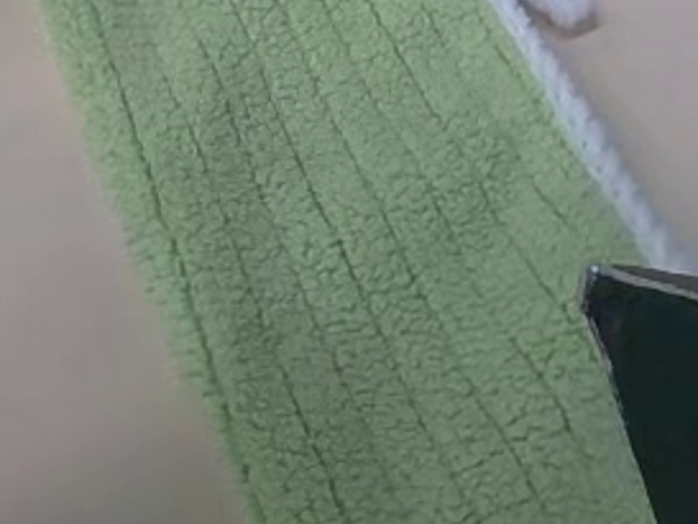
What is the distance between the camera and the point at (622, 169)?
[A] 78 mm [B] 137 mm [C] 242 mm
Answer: [C]
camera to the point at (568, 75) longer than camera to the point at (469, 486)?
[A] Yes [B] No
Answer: [A]
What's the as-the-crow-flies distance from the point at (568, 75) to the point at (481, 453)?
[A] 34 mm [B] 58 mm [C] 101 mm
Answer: [C]
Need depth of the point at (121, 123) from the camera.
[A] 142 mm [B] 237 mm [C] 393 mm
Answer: [B]
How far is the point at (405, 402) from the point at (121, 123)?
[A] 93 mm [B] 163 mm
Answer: [A]
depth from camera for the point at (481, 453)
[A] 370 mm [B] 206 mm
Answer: [B]
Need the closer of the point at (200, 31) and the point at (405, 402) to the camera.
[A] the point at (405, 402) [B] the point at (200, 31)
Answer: [A]
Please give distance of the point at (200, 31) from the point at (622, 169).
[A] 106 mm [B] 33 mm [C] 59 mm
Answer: [A]
